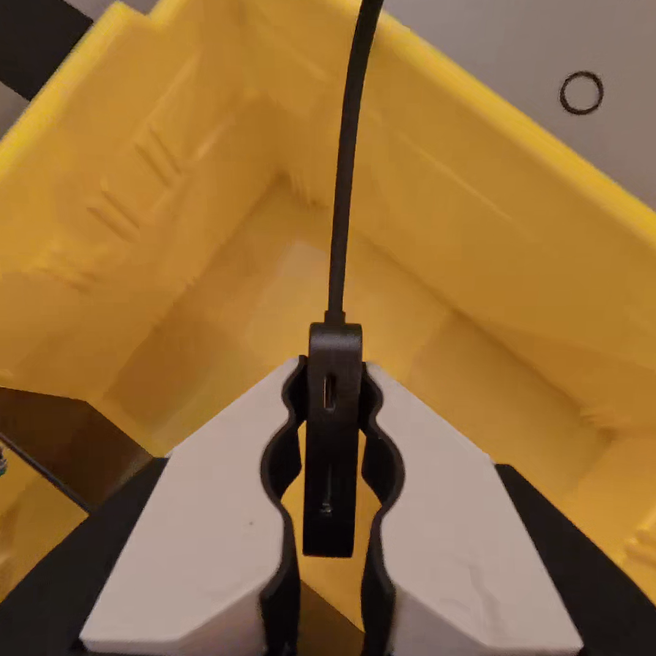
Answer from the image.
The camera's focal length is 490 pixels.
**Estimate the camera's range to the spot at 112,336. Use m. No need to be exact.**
The depth is 0.20 metres.

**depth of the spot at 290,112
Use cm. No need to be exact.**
Roughly 18 centimetres from the viewpoint.

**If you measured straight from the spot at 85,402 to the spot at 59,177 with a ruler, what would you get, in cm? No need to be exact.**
Just about 10 centimetres.

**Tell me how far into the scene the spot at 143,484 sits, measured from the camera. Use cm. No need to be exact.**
Around 8 centimetres.

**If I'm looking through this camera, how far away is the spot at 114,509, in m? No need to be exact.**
Its depth is about 0.08 metres.

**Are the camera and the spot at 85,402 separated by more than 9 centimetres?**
Yes.

